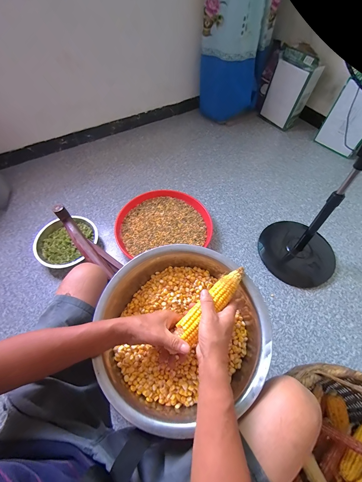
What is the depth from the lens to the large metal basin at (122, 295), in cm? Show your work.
Edge pixels: (182, 244), (182, 438)
Physical size across the view: about 40.3 cm
Size in pixels = 438 - 244 = 194 px
Focal length: about 220 px
Distance = focal length * physical size / size in pixels = 220 * 40.3 / 194 = 45.7 cm
